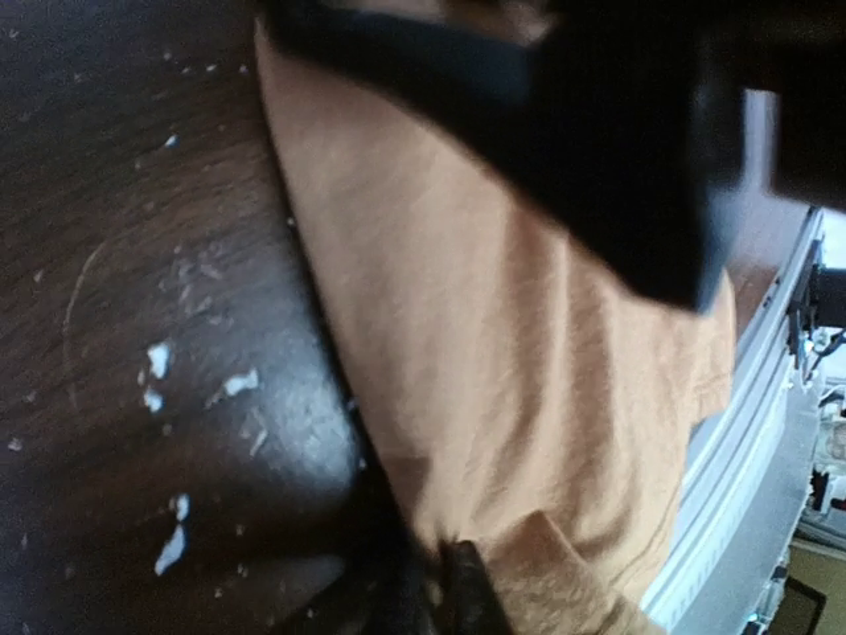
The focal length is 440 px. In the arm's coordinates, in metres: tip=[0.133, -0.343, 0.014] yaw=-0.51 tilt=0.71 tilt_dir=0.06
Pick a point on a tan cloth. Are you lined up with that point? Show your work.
Tan cloth: at (530, 396)
Where the gripper would land if lowered vertically: (420, 543)
Gap right in the picture ~ 0.023 m
Gap up in the picture ~ 0.036 m
Picture right, in the arm's axes = (cos(yaw), sin(yaw)) = (cos(-0.51), sin(-0.51)) = (0.873, -0.488)
Picture up, in the arm's axes = (-sin(yaw), cos(yaw)) = (0.488, 0.873)
Move = gap right * picture right + gap up * picture up = 0.023 * (0.873, -0.488) + 0.036 * (0.488, 0.873) = (0.038, 0.020) m
Target = tip + move = (0.133, -0.343) + (0.038, 0.020) = (0.171, -0.323) m
Distance to move = sqrt(0.038**2 + 0.020**2) = 0.043 m
Lined up (within 0.02 m)? 0.043 >= 0.02, so no
